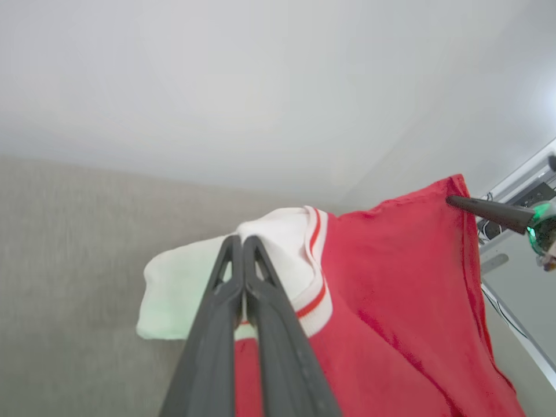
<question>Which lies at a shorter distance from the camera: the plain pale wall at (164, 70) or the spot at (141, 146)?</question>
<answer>plain pale wall at (164, 70)</answer>
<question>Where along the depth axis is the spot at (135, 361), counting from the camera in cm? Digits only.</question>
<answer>16.8</answer>
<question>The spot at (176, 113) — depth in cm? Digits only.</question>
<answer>37.3</answer>
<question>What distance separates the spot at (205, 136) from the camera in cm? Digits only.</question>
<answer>42.0</answer>
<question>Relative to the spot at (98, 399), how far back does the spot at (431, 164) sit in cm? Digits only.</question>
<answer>62.2</answer>
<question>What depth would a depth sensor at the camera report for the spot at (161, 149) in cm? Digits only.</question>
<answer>40.4</answer>
